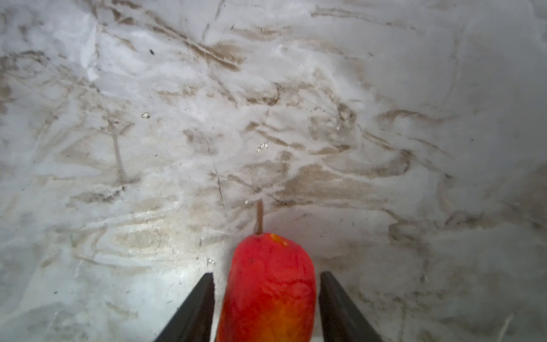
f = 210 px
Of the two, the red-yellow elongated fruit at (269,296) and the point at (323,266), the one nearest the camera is the red-yellow elongated fruit at (269,296).
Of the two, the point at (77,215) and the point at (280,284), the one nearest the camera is the point at (280,284).
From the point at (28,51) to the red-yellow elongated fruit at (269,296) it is 17.2 centimeters.
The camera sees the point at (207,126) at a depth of 10.9 centimeters.
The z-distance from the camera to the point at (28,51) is 11.0 centimeters.
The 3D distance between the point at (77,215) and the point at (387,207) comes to 16.1 centimeters.
